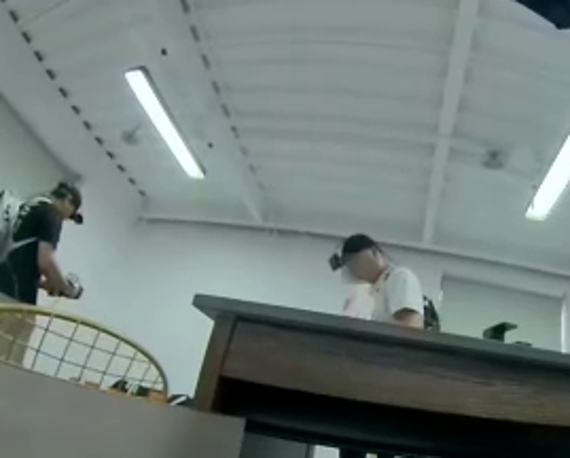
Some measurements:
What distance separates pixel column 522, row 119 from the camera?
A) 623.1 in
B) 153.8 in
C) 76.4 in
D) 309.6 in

C

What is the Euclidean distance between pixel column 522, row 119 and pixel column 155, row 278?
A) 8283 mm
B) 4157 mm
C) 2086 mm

B

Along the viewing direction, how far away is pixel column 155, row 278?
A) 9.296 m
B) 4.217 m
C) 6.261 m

B

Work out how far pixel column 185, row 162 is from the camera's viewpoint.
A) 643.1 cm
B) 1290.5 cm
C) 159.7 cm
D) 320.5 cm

D

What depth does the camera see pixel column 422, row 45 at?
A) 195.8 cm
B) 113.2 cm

A

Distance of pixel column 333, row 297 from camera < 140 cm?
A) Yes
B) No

B

